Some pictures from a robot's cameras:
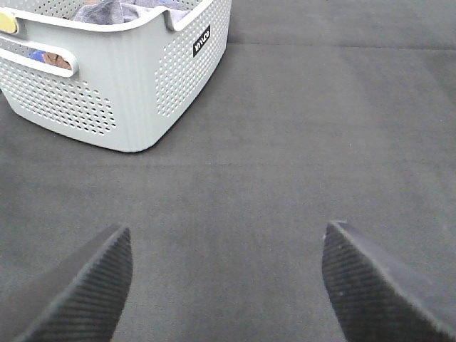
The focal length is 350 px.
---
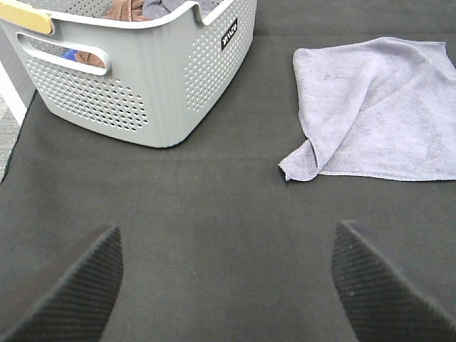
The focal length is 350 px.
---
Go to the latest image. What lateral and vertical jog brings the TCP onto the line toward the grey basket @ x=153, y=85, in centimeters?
left by 7.8 cm and up by 0.5 cm
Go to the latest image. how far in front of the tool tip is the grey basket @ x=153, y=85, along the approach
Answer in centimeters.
29.7 cm
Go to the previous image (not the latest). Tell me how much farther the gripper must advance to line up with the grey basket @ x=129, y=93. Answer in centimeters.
29.8 cm
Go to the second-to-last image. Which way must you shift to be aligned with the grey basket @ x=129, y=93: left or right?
left
